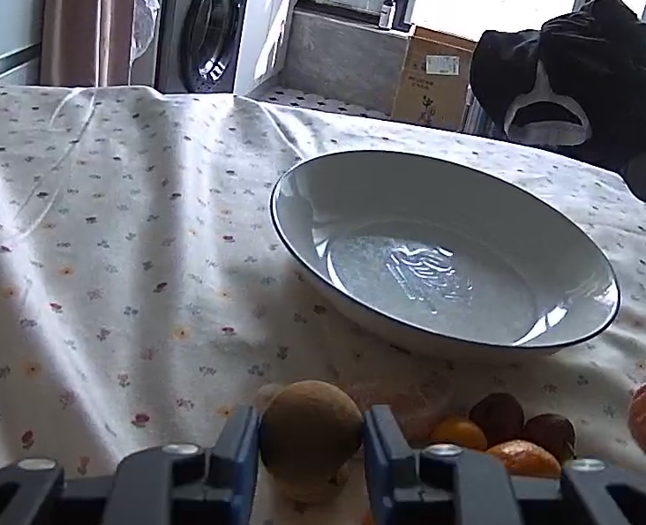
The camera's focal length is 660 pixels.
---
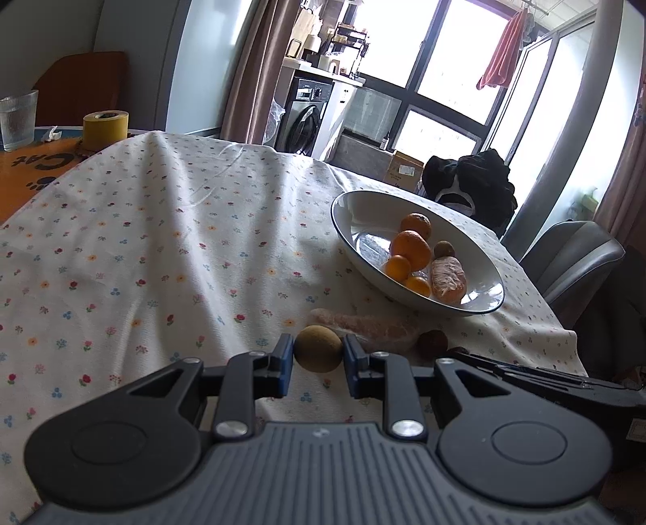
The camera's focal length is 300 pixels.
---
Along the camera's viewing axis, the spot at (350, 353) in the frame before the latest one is 319 millimeters out.
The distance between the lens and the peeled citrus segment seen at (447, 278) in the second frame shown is 289 millimeters.
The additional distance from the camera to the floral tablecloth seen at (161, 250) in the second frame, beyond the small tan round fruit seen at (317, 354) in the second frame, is 88 millimeters.
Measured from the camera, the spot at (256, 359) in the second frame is 100 millimeters away.
